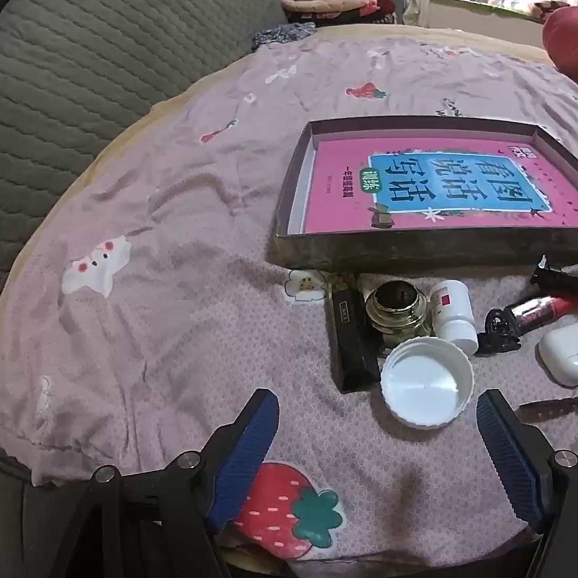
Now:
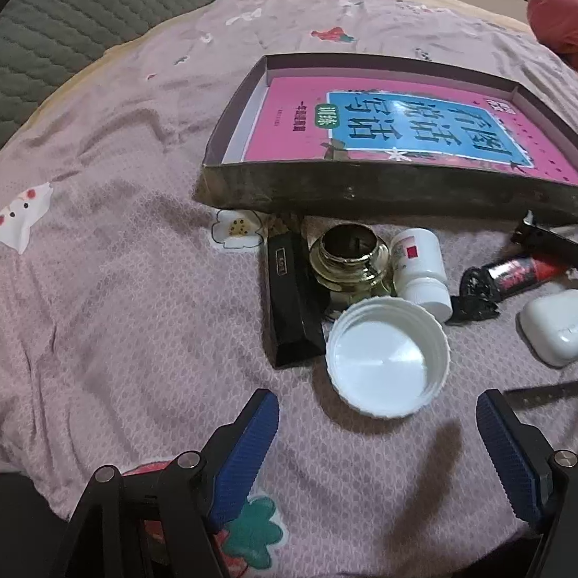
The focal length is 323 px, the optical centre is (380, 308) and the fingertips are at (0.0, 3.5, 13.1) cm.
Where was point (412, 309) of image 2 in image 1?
[446, 345]
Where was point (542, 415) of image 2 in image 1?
[554, 426]
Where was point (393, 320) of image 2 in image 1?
[432, 354]
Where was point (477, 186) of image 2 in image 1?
[500, 238]
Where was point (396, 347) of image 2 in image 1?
[434, 375]
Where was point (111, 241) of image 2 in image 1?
[197, 294]
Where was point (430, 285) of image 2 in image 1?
[460, 326]
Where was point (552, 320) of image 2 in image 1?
[564, 348]
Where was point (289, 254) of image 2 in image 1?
[350, 306]
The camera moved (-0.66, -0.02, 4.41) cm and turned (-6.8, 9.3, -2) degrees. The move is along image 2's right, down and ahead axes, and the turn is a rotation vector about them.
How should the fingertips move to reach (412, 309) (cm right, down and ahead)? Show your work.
Match in image 1: (446, 345)
Lens distortion: small
Corrected for the turn = (446, 345) rotated by (6.8, -9.3, 2) degrees = (392, 307)
Shift in x = 392 - 412 = -20 px
Pixels from centre = 392 - 380 = 12 px
Depth = (focal length · move right - pixels from centre · move ahead) / shift = (323 · (-0.66) - 12 · 4.41) / (-20) = (-213.18 - 52.92) / (-20) = -266.1 / (-20) = 13.3 cm
Right of the camera = (x - centre x) · depth / focal length = (412 - 380) · 13.3 / 323 = 1.3 cm
Down from the camera = (y - centre y) · depth / focal length = (309 - 308) · 13.3 / 323 = 0.0 cm
Offset = (right, down, depth) - fingertips = (1.3, 0.0, 13.3) - (0.0, 3.5, 13.1) = (1.3, -3.5, 0.2) cm
Would closing now pinch that exact spot? no
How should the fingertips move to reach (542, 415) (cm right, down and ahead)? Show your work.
Match in image 1: (554, 426)
Lens distortion: too large to triangulate
Estimated depth ≈ 13.7 cm
Right of the camera ≈ 7.9 cm
Down from the camera ≈ 5.2 cm
Offset = (right, down, depth) - fingertips = (7.9, 5.2, 13.7) - (0.0, 3.5, 13.1) = (7.9, 1.7, 0.6) cm
Would closing now pinch that exact spot? no
